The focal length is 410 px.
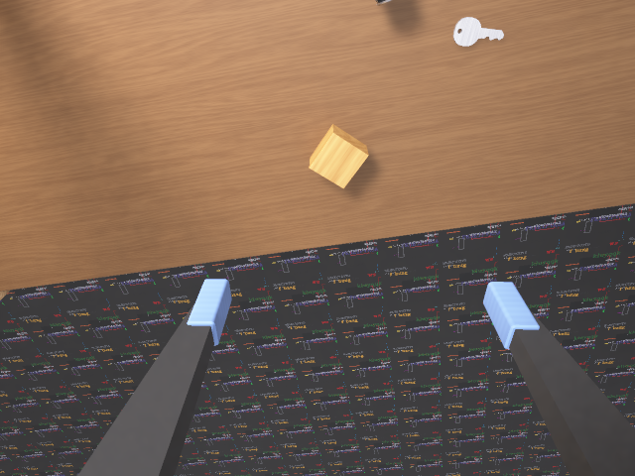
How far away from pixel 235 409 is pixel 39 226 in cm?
170.8

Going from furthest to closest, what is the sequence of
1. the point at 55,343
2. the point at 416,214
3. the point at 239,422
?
the point at 239,422 → the point at 55,343 → the point at 416,214

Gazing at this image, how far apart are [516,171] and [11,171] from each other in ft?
1.743

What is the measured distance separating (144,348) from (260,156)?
5.182 ft

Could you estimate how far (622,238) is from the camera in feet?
4.621

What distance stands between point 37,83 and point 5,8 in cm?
6.2

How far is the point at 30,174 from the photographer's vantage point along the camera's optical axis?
436 millimetres

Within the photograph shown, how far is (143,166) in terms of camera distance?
16.91 inches

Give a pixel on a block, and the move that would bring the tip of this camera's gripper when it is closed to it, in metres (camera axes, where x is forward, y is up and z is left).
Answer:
(338, 157), offset (0.259, 0.095, -0.008)

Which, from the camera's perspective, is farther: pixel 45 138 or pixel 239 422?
pixel 239 422

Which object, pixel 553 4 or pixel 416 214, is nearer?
pixel 553 4

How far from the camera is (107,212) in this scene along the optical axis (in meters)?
0.461

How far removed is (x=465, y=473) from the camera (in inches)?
88.83

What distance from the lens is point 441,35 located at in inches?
14.12

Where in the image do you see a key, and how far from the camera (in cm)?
(473, 32), 35.4 cm

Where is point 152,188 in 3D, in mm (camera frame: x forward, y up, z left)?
(444, 53, 179)

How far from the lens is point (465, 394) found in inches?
74.01

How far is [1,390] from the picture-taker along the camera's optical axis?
1.904 metres

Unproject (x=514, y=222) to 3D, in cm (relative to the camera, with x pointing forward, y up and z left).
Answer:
(137.9, 5.2, -66.2)
